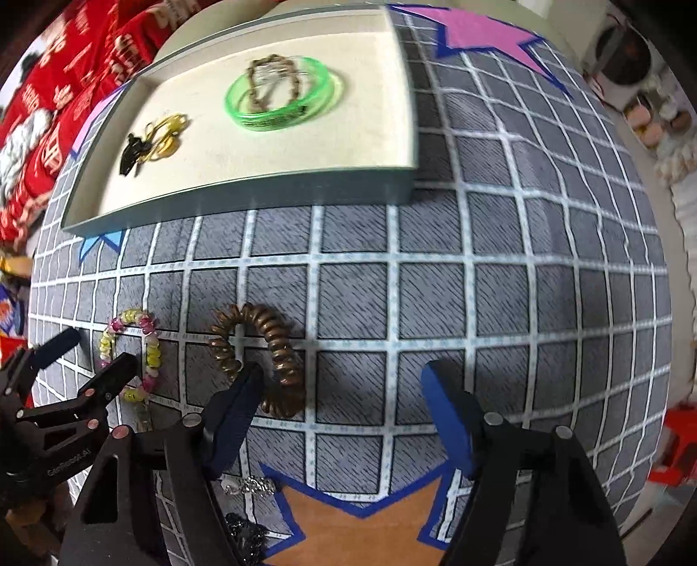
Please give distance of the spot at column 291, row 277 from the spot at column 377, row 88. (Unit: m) Around 0.145 meters.
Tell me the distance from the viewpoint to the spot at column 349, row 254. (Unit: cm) Around 13.1 centimeters.
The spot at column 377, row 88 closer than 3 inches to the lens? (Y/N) N.
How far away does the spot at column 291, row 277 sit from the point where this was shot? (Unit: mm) Around 133 millimeters.
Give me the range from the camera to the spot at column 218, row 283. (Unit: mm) Around 138 millimeters.
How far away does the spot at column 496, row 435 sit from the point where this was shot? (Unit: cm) Around 6.5 centimeters.
